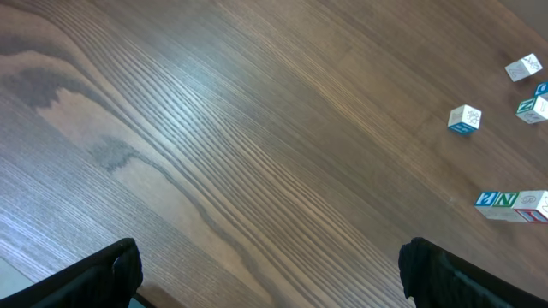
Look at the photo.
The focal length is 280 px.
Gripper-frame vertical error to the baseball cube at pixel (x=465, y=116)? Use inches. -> In gripper coordinates, the vertical correction needed to align with the baseball cube at pixel (x=465, y=116) is 2.3 inches down.
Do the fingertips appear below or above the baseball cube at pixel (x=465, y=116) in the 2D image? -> In the 2D image, the fingertips are below the baseball cube at pixel (x=465, y=116).
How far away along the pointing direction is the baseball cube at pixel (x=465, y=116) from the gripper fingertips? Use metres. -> 0.329 metres more.
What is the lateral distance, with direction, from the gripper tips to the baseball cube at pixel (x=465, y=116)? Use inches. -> 11.3 inches right to line up with the baseball cube at pixel (x=465, y=116).
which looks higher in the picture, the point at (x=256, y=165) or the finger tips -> The point at (x=256, y=165) is higher in the picture.
